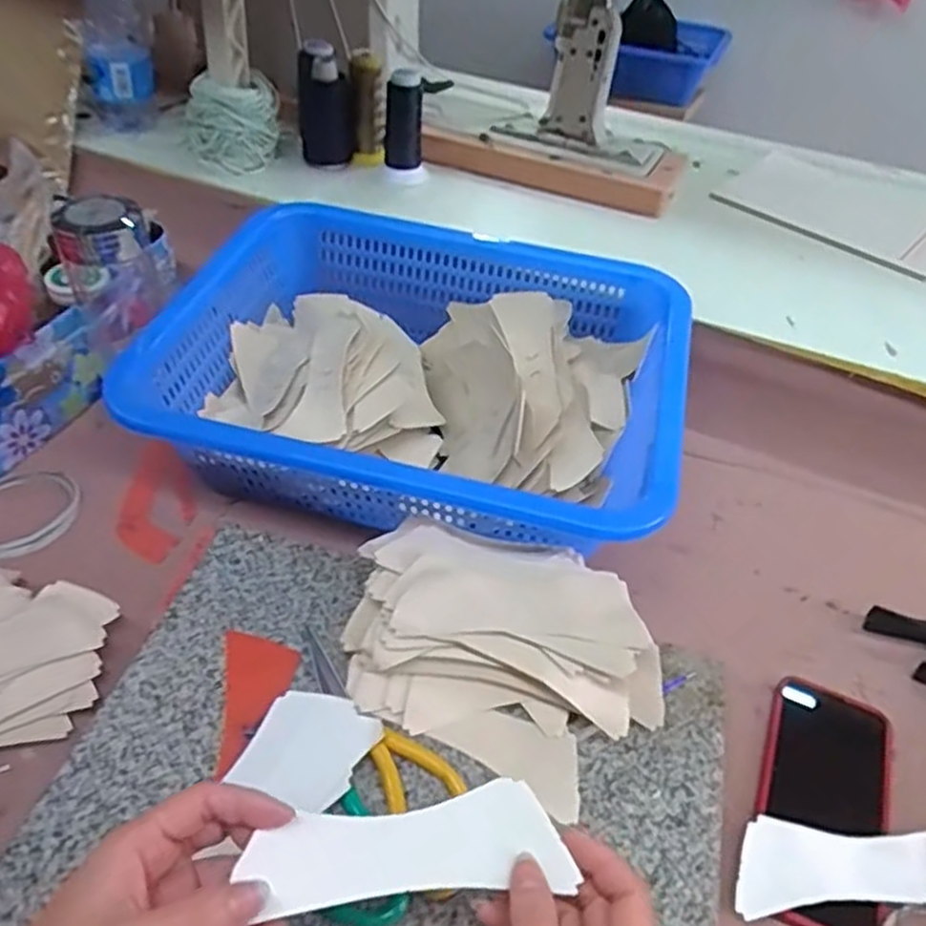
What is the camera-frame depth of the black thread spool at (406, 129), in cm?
88.8
